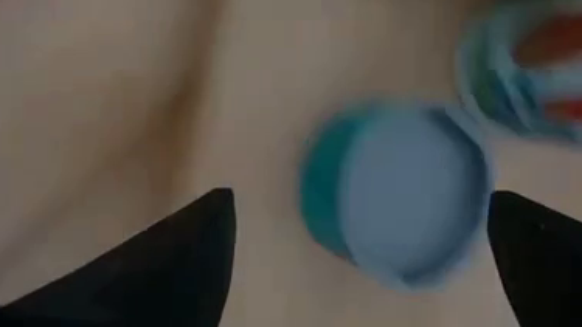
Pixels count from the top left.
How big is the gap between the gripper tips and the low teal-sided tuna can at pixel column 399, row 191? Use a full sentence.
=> The distance separating the low teal-sided tuna can at pixel column 399, row 191 from the fingertips is 7.6 cm.
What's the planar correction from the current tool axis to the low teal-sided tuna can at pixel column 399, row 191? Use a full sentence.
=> It's 1.7 cm right and 2.8 cm down in the gripper's frame.
